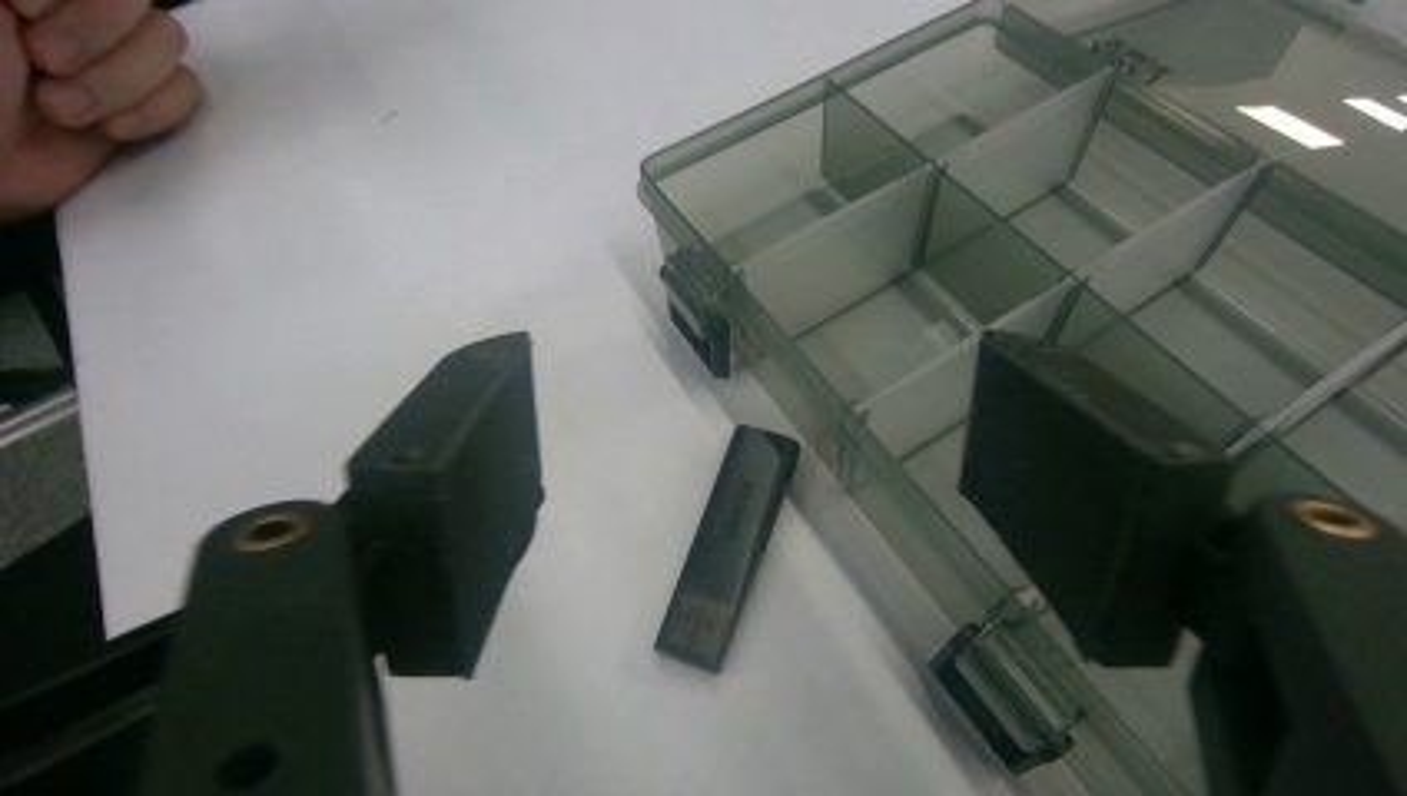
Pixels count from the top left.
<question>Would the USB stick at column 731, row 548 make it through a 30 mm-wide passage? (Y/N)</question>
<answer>Y</answer>
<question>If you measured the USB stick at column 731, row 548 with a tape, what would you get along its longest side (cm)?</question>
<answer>It's about 6.0 cm long.</answer>
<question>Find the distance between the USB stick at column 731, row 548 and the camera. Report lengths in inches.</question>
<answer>Its depth is about 6.8 in.</answer>
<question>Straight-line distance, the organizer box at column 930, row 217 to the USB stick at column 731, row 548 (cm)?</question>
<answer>About 10.7 cm.</answer>
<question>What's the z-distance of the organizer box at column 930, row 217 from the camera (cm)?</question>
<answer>It's about 20.0 cm away.</answer>
